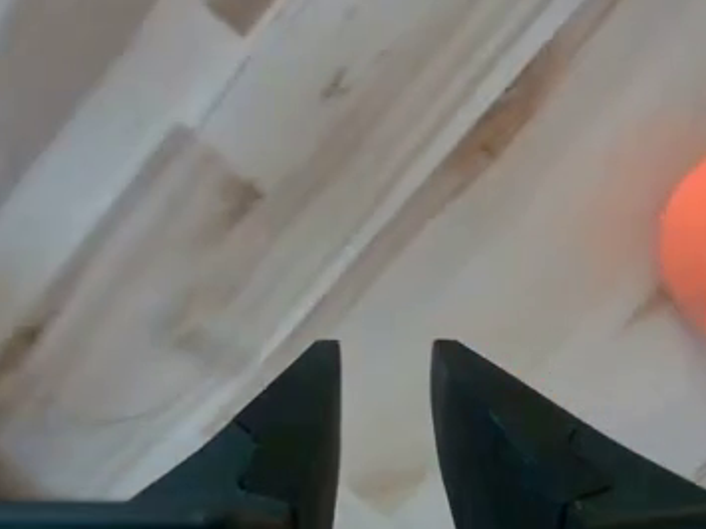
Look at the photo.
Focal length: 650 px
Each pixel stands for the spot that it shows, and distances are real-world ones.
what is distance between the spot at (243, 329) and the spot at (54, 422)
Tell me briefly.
Approximately 3.6 inches.

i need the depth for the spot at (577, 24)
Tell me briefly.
9.7 inches or so.

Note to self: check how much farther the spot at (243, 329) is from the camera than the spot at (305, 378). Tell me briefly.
by 6.9 inches

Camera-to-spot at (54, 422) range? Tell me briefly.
It's about 10.6 inches away.

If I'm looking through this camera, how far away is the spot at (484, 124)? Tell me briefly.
Close to 9.9 inches.

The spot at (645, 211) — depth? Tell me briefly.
That's 10.3 inches.

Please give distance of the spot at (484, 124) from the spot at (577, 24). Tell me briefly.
My estimate is 2.0 inches.

